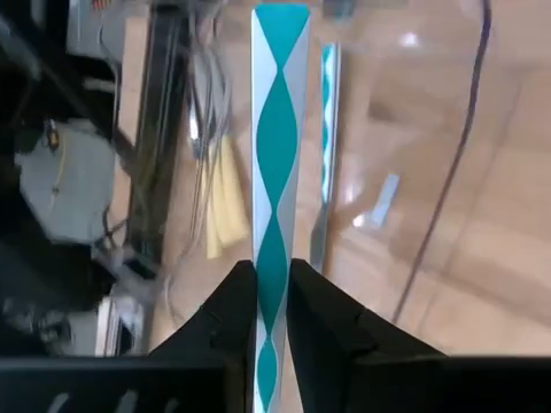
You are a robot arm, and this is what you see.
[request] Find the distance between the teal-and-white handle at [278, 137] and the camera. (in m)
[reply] 0.087 m
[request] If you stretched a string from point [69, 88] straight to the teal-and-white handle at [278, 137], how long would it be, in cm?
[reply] 35.5 cm
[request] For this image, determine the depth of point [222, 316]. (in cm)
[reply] 6.7 cm
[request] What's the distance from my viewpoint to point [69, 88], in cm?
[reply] 35.6 cm
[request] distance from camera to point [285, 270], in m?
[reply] 0.093 m
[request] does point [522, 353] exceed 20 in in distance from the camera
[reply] no
